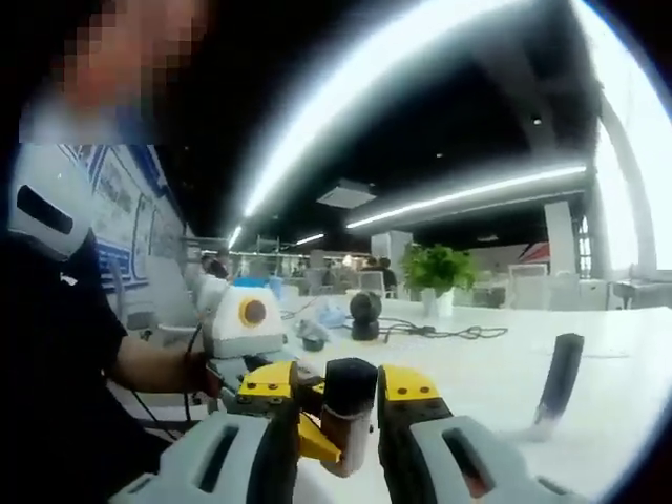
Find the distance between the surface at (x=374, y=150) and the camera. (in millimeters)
~2784 millimeters
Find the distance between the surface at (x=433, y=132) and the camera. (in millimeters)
~2250 millimeters
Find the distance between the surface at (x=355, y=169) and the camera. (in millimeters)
~3290 millimeters
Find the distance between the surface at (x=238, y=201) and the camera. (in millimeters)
~4279 millimeters
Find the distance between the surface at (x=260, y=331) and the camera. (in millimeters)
~191 millimeters
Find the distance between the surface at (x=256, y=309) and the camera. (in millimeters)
~188 millimeters
